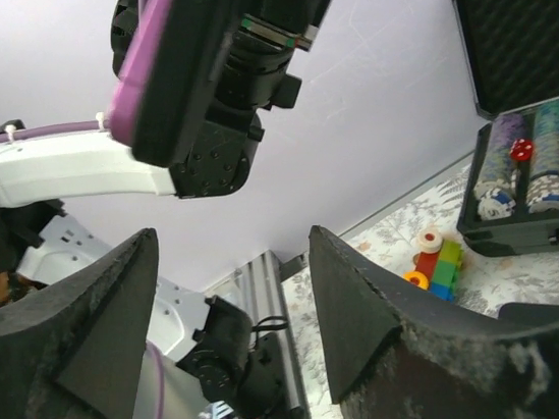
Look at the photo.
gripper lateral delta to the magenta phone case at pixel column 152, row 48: Left 1.9cm
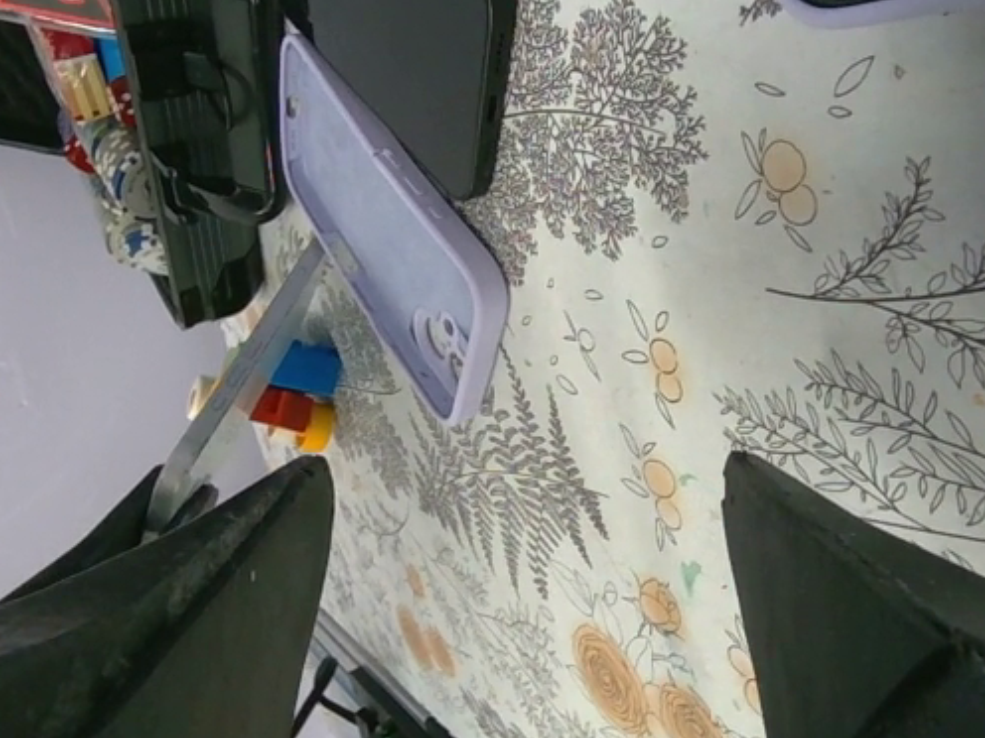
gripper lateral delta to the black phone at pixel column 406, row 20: Left 3.5cm
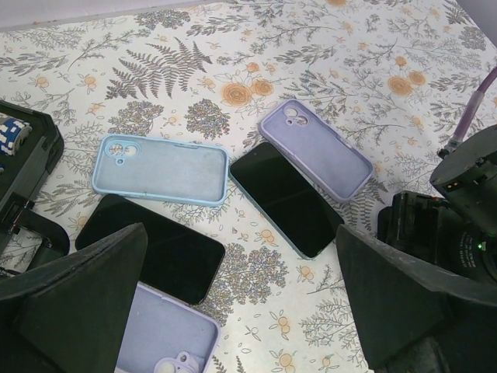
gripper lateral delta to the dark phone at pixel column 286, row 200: Right 5.5cm
